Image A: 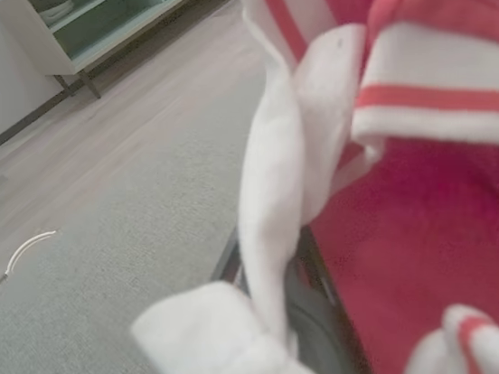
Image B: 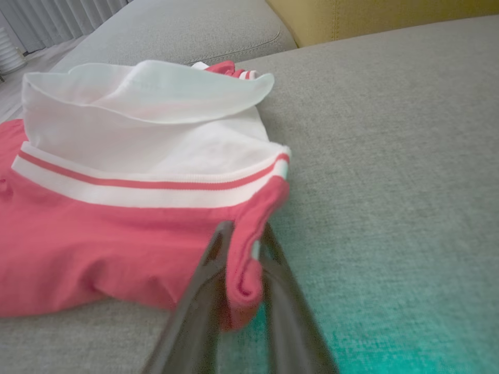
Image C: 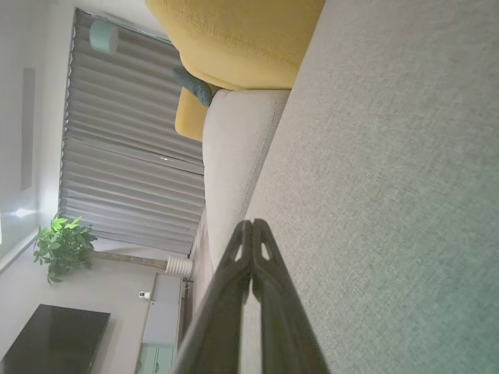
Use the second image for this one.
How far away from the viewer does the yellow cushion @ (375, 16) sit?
roughly 14.5 inches
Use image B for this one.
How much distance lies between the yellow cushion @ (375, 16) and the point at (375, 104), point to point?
roughly 11.7 inches
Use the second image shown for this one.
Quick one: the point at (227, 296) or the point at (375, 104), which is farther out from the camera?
the point at (375, 104)
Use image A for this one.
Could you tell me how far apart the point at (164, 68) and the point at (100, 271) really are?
roughly 68.9 inches
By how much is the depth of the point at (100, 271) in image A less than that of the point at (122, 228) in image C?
145.5 inches
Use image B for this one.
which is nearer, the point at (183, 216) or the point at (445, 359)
the point at (445, 359)
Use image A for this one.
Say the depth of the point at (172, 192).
roughly 13.9 inches
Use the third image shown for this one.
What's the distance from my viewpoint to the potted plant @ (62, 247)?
roughly 117.6 inches
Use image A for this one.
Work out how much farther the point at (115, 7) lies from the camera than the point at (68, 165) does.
roughly 21.4 inches
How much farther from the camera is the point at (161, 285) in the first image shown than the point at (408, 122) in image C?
4.5 inches
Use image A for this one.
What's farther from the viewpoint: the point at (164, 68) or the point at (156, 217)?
the point at (164, 68)
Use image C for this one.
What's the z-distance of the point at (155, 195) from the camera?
roughly 154.1 inches
